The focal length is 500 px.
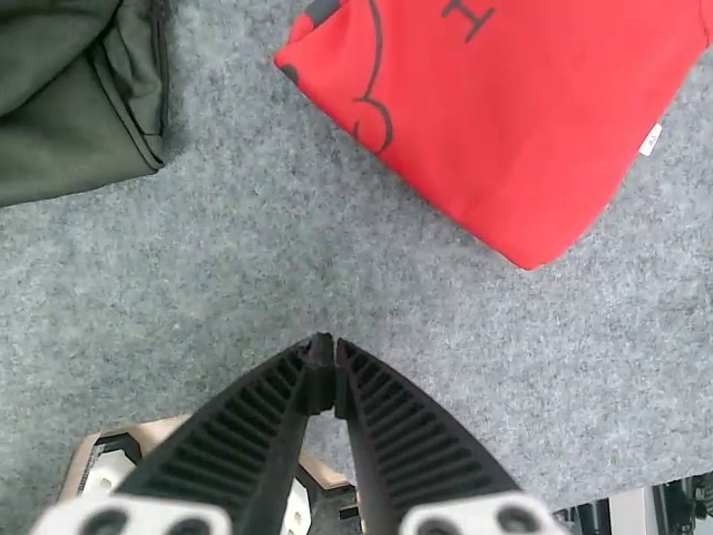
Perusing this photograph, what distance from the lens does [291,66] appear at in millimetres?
196

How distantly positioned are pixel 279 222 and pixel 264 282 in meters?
0.028

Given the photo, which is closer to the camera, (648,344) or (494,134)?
(494,134)

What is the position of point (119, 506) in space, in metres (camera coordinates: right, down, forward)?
(-0.033, 0.035, 0.072)

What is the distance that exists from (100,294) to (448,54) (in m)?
0.178

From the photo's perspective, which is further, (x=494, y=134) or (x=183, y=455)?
(x=494, y=134)

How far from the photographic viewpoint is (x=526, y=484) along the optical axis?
0.266 m

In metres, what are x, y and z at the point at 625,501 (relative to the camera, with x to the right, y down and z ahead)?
(0.481, 0.419, 0.890)

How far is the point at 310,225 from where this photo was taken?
0.231m

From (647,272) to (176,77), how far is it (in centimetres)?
24.7

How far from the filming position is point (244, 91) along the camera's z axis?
219mm

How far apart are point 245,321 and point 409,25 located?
0.143m

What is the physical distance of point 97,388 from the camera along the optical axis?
226 millimetres

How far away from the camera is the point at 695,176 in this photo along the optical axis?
25.9cm

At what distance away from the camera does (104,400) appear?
8.93 inches

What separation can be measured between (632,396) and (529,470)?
0.068 meters

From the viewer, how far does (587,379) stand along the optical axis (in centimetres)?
26.5

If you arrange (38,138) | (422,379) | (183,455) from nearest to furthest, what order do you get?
(183,455)
(38,138)
(422,379)

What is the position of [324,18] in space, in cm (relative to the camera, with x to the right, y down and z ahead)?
(-1.1, -9.6, 19.8)

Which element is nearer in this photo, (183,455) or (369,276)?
(183,455)

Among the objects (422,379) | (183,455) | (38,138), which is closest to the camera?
(183,455)

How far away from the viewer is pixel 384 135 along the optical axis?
0.202 meters

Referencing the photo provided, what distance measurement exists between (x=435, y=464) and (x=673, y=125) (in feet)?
0.801
